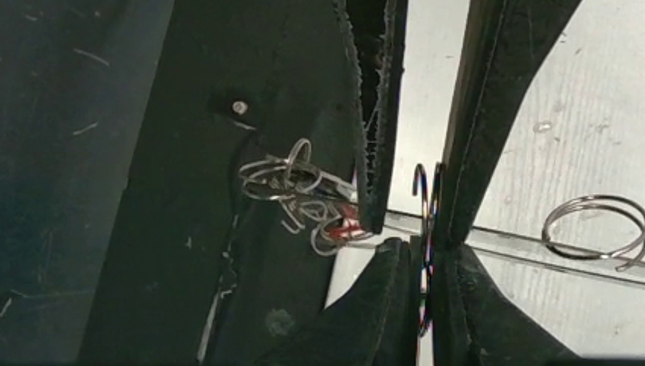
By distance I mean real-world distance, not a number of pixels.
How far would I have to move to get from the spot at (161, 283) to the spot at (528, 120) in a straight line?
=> That's roughly 24.1 cm.
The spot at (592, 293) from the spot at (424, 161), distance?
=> It's about 13.0 cm.
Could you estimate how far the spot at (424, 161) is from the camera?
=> Approximately 40.2 cm.
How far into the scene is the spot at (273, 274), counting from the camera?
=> Roughly 40.2 cm from the viewpoint.
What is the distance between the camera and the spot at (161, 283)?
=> I'd say 41.0 cm.
